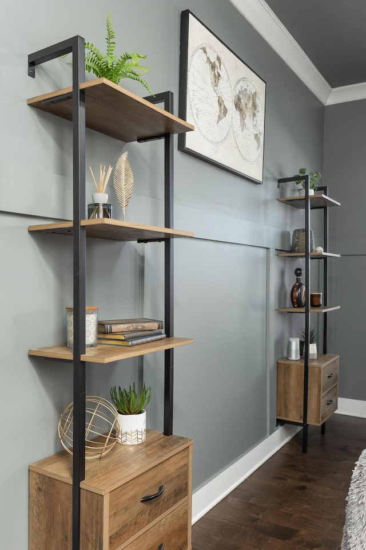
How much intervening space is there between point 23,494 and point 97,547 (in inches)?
11.3

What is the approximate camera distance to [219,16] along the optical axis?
2477 mm

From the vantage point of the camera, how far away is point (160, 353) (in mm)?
2043

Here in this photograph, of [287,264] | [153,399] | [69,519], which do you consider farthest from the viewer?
[287,264]

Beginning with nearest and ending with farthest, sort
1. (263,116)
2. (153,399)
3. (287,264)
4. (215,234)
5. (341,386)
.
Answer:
(153,399) → (215,234) → (263,116) → (287,264) → (341,386)

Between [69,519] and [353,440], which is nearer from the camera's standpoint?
[69,519]

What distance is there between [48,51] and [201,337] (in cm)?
148

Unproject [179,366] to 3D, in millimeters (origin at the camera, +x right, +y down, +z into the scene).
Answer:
(-15, 427, 2170)

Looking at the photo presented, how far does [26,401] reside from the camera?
1374 millimetres

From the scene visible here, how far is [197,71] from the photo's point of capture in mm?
2230

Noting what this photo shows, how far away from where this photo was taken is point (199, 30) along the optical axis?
7.28ft

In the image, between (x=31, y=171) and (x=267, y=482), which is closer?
(x=31, y=171)

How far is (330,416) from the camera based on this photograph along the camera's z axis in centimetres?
371

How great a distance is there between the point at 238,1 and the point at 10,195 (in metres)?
2.02

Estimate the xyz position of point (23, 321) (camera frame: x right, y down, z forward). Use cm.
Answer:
(-47, 14, 137)

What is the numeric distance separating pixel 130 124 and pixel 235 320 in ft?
4.76

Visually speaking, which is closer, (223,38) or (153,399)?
(153,399)

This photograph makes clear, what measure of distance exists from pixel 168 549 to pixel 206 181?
1.63 meters

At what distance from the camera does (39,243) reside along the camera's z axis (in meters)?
1.42

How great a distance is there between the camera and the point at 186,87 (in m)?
2.13

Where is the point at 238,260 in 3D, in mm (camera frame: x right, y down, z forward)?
(326, -86, 2738)

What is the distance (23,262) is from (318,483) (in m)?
2.18

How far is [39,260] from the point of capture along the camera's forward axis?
4.66 ft
